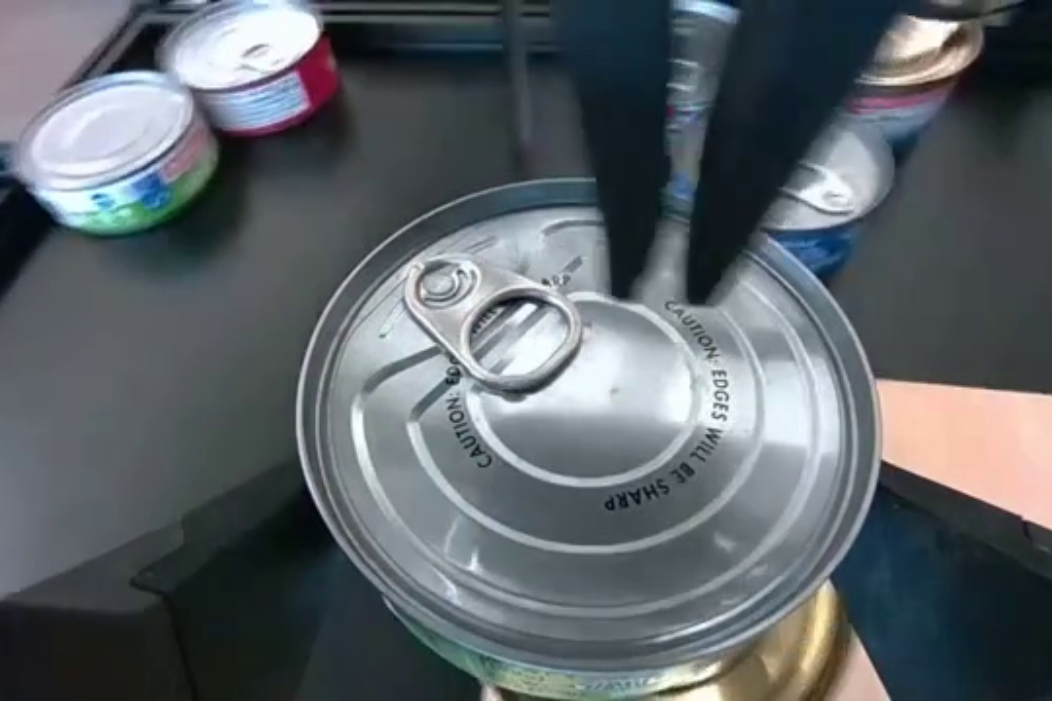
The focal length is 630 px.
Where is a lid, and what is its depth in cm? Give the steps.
Pixel: (589, 456)
Edge pixels: (310, 343), (860, 522)
Apparent size = √((860 − 310)² + (522 − 343)²) = 578 px
Real size ≈ 8.0 cm
Distance = focal length × real size ÷ apparent size = 630 × 8.0 ÷ 578 = 8.7 cm
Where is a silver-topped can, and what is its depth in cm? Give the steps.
Pixel: (248, 51)
Edge pixels: (189, 86), (325, 41)
Apparent size = √((325 − 189)² + (86 − 41)²) = 143 px
Real size ≈ 7.4 cm
Distance = focal length × real size ÷ apparent size = 630 × 7.4 ÷ 143 = 32.6 cm
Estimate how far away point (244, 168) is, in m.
0.328
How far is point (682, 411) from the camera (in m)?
0.085
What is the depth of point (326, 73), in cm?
34.6
